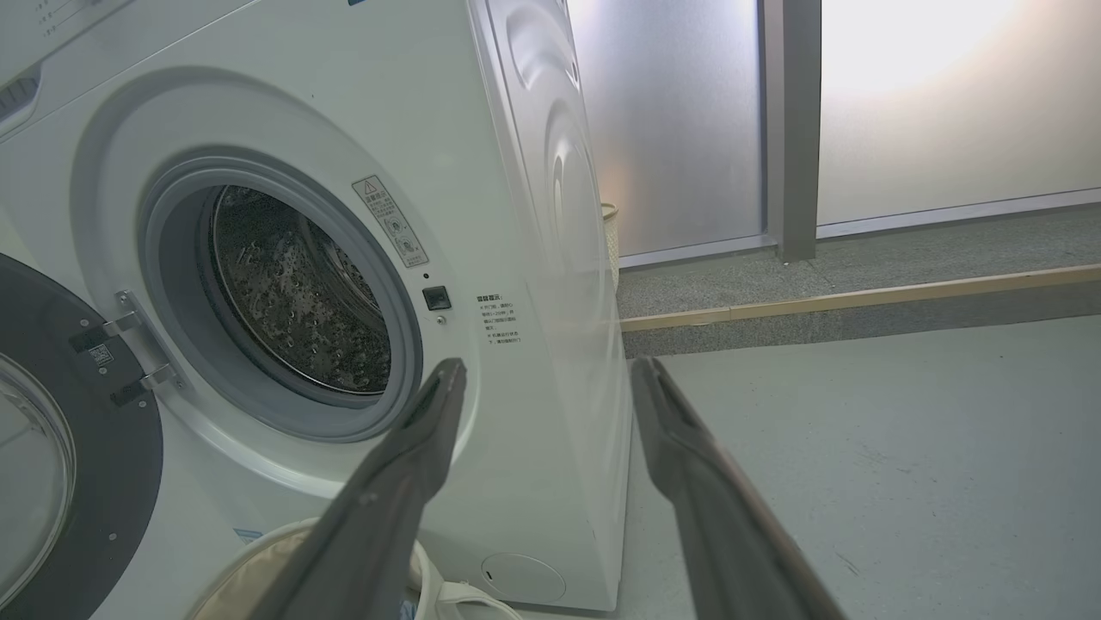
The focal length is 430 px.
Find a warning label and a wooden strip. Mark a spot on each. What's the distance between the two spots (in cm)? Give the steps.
Warning label: at (368, 188), depth ≈ 33.3 cm
Wooden strip: at (709, 315), depth ≈ 90.3 cm
Gap across the image ≈ 49.9 cm
Depth gap = 90.3 - 33.3 = 57.0 cm
Total distance = sqrt(gap across the image^2 + depth gap^2) = sqrt(49.9^2 + 57.0^2) = 75.8 cm
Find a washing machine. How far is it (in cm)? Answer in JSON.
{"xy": [299, 203], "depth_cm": 34.7}
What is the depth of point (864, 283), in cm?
86.4
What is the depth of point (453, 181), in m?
0.299
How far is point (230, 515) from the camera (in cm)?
58.8
